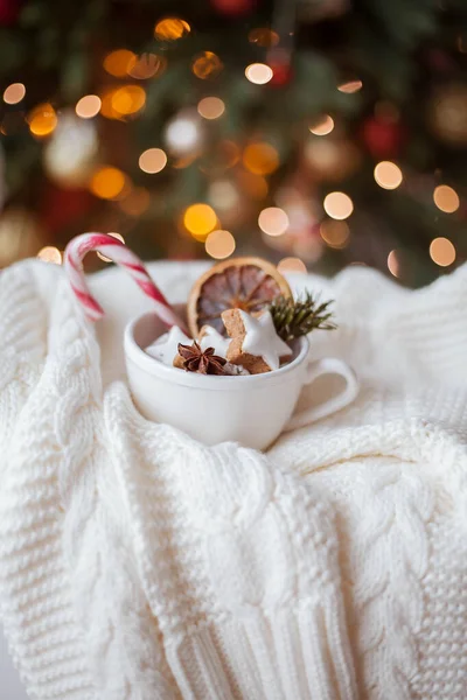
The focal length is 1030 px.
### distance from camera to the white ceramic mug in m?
Around 0.530 m.

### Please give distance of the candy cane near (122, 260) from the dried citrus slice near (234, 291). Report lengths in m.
Around 0.070 m.

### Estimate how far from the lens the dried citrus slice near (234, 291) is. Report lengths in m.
Around 0.625 m.

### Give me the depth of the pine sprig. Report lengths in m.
Around 0.589 m.

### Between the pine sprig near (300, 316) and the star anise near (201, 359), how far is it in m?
Around 0.079 m.

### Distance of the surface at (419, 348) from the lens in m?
Around 0.664 m.

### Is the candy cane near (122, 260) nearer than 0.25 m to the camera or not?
No.

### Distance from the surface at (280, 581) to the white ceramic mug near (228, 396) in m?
Around 0.099 m.

